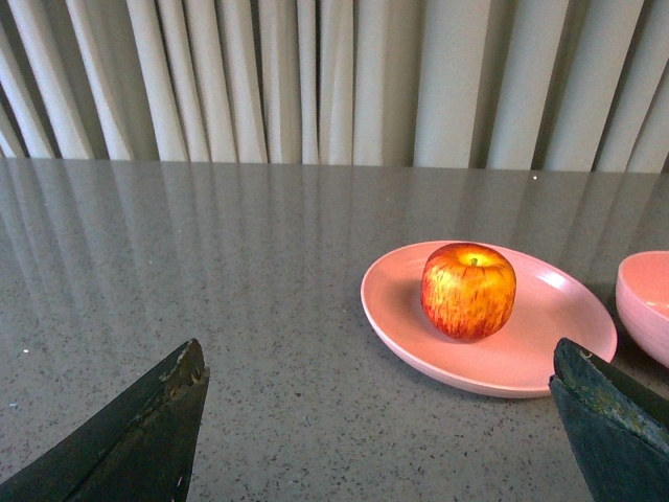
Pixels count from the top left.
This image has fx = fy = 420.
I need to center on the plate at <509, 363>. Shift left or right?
Right.
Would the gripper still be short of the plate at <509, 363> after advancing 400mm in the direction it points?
No.
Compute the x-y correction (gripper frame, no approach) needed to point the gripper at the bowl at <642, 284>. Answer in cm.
Right by 25.3cm, then down by 12.6cm.
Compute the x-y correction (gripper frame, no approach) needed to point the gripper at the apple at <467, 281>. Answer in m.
Right by 0.085m, then down by 0.091m.
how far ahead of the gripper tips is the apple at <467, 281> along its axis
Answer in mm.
166mm.
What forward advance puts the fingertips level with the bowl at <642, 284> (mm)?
214mm.
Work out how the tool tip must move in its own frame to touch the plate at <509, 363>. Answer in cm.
Right by 12.2cm, then down by 15.3cm, then forward by 15.0cm.
